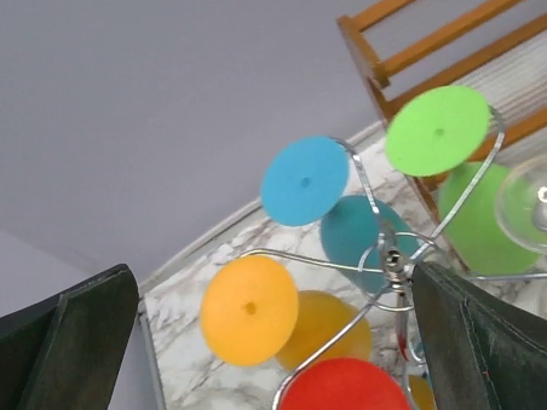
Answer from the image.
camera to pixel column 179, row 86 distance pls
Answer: Its depth is about 0.657 meters.
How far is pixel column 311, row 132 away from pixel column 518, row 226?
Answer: 0.552 meters
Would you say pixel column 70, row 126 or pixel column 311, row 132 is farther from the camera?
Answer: Pixel column 311, row 132 is the farther one.
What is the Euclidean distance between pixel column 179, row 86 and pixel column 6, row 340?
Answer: ~0.605 meters
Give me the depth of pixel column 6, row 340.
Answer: Around 0.087 meters.
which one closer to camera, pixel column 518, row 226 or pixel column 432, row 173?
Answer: Should be pixel column 518, row 226.
